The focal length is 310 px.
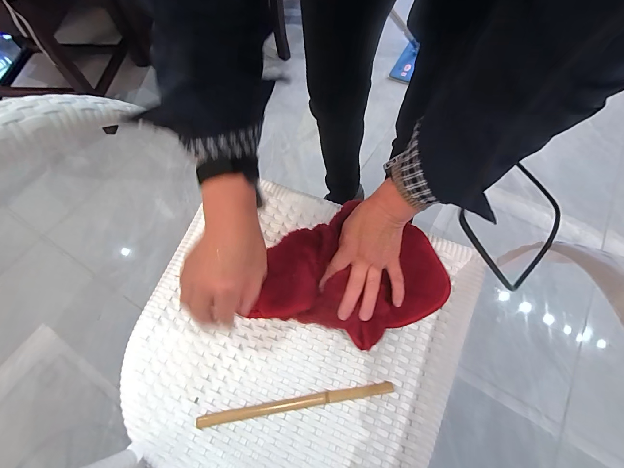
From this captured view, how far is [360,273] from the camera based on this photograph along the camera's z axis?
1.320ft

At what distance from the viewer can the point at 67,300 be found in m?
0.903

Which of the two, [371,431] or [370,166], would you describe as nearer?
[371,431]

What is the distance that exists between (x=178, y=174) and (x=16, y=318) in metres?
0.656

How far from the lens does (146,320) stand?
44.8 centimetres

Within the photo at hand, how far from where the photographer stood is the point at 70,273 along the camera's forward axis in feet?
3.077

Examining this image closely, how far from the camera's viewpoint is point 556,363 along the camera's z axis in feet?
2.544

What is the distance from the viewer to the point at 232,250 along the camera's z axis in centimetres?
31.0

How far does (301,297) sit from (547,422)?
2.400 feet

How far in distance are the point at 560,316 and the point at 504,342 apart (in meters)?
0.174

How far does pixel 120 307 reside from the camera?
0.863m

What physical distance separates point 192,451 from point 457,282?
41.0 cm

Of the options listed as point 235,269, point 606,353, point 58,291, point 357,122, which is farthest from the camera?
point 58,291

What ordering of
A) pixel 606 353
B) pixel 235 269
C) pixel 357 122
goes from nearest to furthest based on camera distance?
pixel 235 269 < pixel 357 122 < pixel 606 353

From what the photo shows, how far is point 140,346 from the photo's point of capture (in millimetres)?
434

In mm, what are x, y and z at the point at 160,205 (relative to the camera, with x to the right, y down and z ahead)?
(-514, -97, 1047)

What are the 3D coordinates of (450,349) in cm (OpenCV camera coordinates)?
(18.2, 15.2, 40.7)

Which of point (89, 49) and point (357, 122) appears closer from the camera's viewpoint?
point (357, 122)

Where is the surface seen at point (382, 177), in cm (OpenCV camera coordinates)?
(26.7, -21.6, 117.4)

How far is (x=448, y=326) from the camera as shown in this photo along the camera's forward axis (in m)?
0.417

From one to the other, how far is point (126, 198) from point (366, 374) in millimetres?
1013

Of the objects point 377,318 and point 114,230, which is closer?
point 377,318

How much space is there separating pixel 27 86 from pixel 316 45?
1.459 meters
